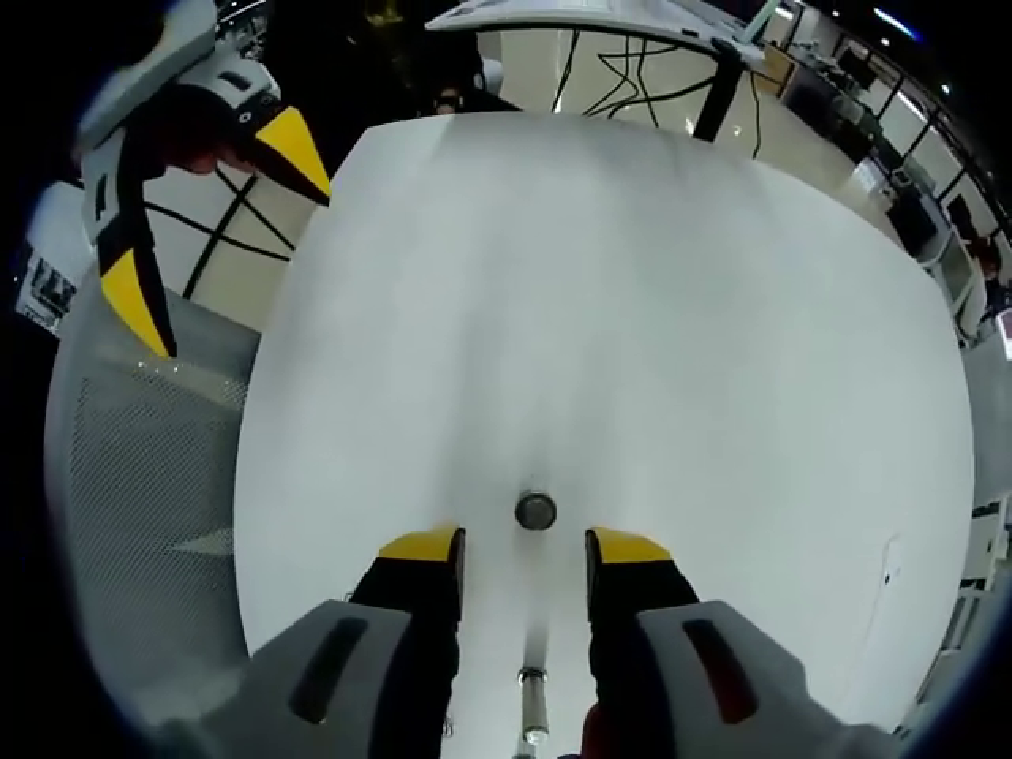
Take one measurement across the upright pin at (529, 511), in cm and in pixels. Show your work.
Physical span ~ 1.5 cm
Edges: (514, 511), (555, 511)
Span in pixels = 555 - 514 = 41 px
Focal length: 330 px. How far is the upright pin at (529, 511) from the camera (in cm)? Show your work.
Depth = focal length * physical span / span in pixels = 330 * 1.5 / 41 = 12.1 cm
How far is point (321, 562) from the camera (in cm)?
15.7
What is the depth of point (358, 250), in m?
0.22
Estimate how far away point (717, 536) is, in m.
0.16
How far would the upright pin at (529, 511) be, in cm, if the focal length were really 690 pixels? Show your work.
Depth = focal length * physical span / span in pixels = 690 * 1.5 / 41 = 25.2 cm
